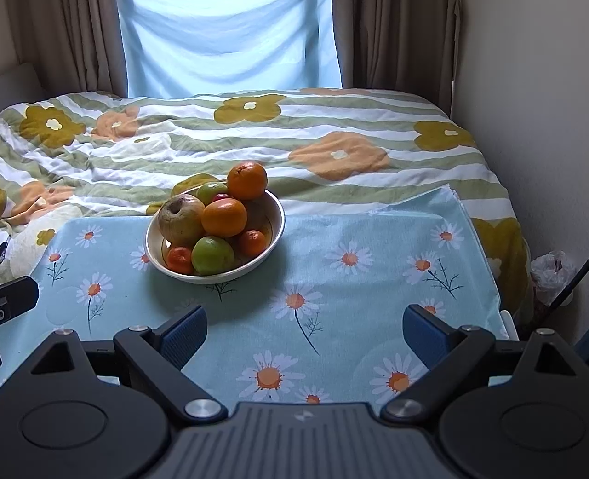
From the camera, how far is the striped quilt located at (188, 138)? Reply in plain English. 111.0 centimeters or so.
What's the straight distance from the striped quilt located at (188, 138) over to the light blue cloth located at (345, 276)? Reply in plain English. About 89.3 centimeters apart.
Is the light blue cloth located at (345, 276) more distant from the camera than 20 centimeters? Yes.
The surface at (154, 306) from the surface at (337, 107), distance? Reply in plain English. About 103.7 centimeters.
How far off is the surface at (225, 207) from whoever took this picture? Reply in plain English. That's 42.3 centimeters.
